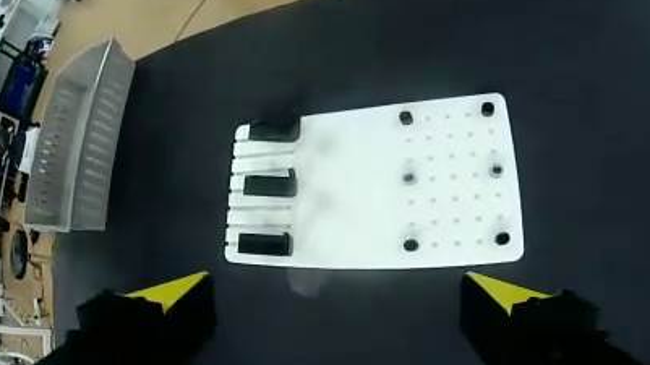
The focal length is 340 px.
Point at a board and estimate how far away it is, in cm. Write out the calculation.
Position in the image: (388, 188)
Opposite edges: (361, 109), (377, 269)
Apparent size = sqrt((377 - 361)**2 + (269 - 109)**2) = 161 px
Actual size ~ 15.8 cm
Distance = focal length * actual size / apparent size = 340 * 15.8 / 161 = 33.4 cm
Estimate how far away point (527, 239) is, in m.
0.27
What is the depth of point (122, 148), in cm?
46.9
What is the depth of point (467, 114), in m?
0.31
